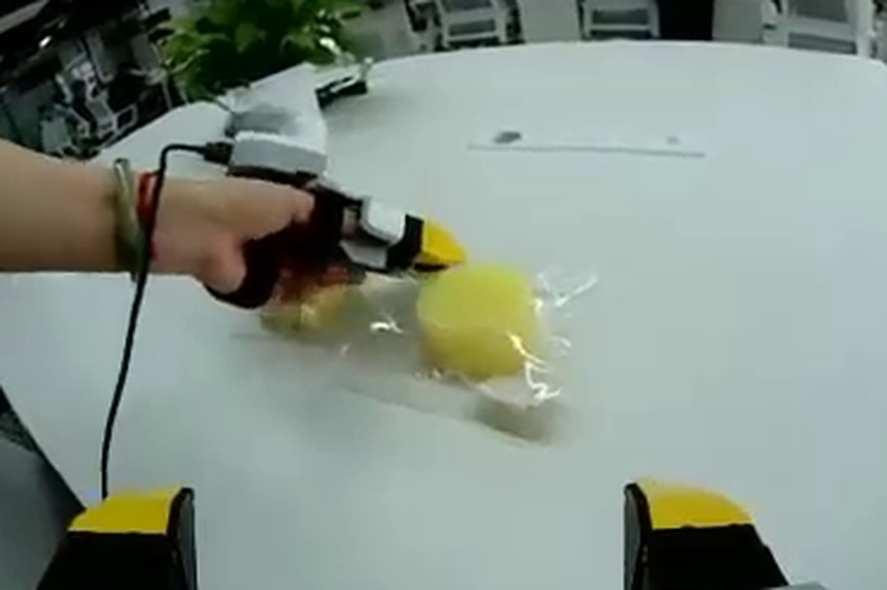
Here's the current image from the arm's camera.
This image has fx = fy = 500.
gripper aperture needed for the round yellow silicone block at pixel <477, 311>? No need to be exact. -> 3 inches.
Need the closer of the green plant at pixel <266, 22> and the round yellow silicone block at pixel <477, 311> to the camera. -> The round yellow silicone block.
